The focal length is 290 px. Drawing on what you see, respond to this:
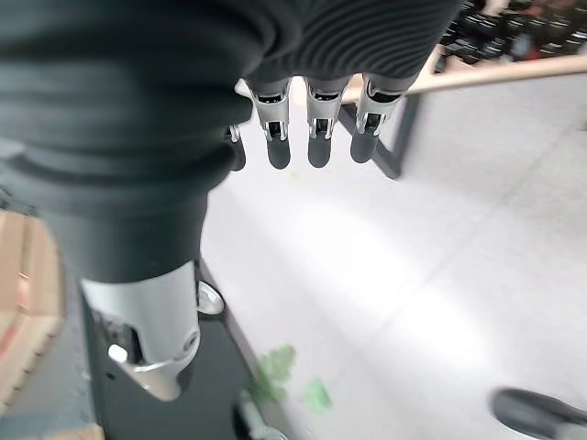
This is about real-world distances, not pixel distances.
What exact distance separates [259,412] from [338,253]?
50.2 cm

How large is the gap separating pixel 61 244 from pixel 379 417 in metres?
0.741

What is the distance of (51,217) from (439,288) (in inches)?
26.53

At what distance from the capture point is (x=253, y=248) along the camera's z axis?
1.028 m

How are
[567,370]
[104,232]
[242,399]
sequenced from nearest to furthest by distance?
[104,232]
[567,370]
[242,399]

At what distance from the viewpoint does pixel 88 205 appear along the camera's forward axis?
58 mm

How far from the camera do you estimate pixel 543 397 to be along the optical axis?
1.464 ft

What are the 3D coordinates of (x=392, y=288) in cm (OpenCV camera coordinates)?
(25.9, 12.5, 66.7)

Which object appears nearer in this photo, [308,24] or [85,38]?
[85,38]

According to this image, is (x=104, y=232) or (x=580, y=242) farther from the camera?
(x=580, y=242)

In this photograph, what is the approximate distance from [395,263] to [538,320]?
10.31 inches

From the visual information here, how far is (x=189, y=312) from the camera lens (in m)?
0.098

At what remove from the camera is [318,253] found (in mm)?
825

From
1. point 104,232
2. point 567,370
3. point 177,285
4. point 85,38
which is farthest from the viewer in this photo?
point 567,370

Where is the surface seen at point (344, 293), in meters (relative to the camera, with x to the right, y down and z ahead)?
(0.167, 0.154, 0.744)

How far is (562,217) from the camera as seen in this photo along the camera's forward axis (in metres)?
0.504

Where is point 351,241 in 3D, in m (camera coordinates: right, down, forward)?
(0.190, 0.020, 0.760)

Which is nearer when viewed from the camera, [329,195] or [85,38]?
[85,38]

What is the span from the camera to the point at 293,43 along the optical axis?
71 millimetres

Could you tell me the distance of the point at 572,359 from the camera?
0.464m

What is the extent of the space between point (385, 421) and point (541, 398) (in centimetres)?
29.3

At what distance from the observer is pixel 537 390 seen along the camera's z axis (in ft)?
1.587

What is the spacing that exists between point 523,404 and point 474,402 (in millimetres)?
101
